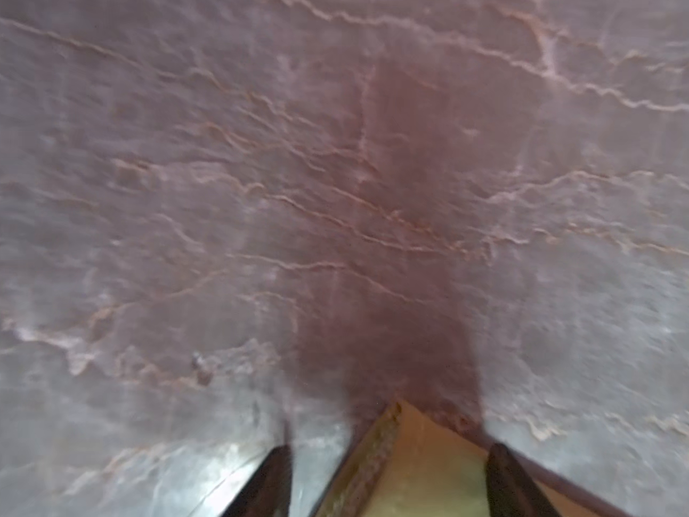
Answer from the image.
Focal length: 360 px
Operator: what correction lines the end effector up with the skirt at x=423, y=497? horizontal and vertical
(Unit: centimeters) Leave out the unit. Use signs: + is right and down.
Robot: [+0.9, +0.9]
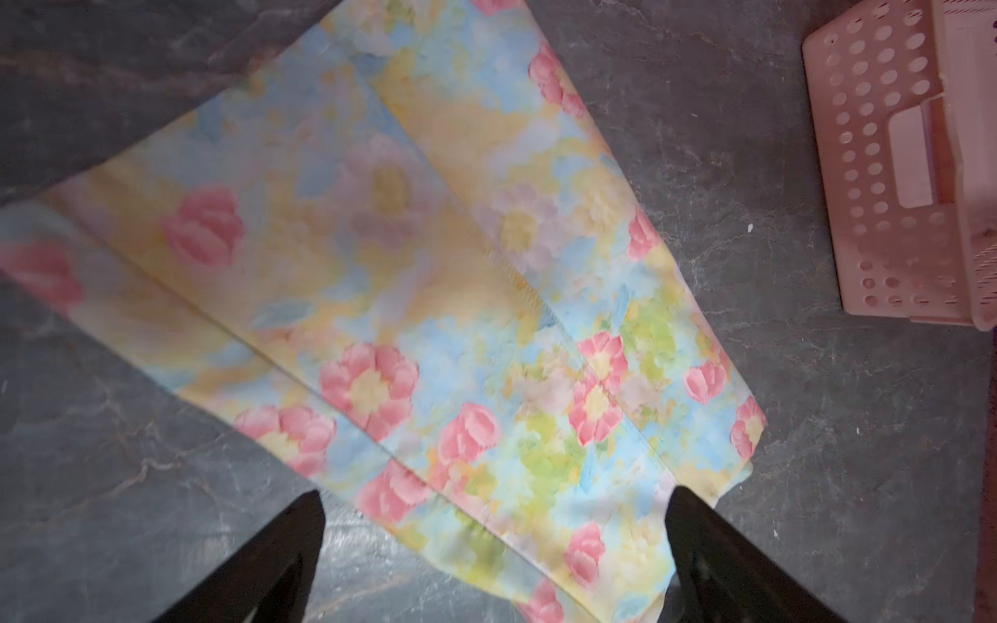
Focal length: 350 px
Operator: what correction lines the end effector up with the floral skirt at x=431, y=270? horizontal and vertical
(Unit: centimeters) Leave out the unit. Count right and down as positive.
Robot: [-3.5, -1.9]
